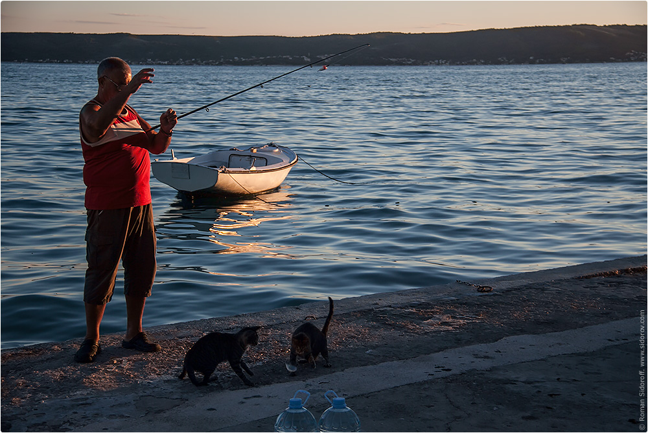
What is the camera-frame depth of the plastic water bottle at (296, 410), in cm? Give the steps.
Edge pixels: (274, 430), (319, 430)
True span across the line of sight ≈ 21.8 cm
Span in the image = 319 - 274 = 45 px
Focal length ≈ 700 px
Depth = focal length · true span / span in the image = 700 · 21.8 / 45 = 339.1 cm
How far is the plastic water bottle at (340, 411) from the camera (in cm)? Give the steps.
Edge pixels: (318, 422), (360, 422)
True span across the line of sight ≈ 20.4 cm
Span in the image = 360 - 318 = 42 px
Depth = focal length · true span / span in the image = 700 · 20.4 / 42 = 340.0 cm
